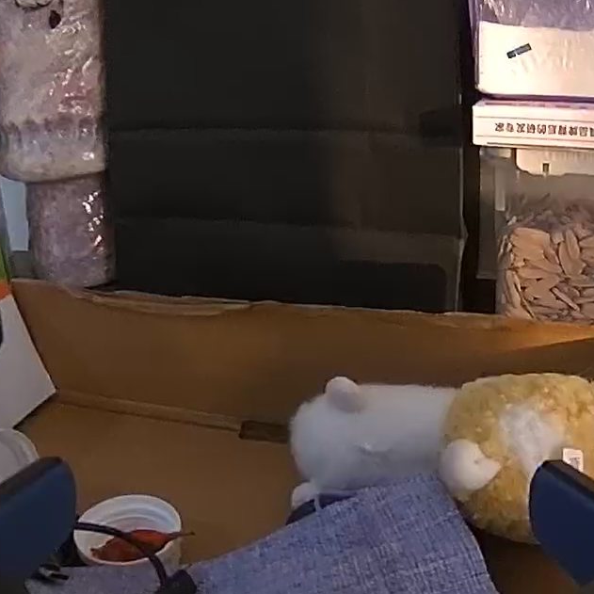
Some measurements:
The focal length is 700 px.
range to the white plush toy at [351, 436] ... 10in
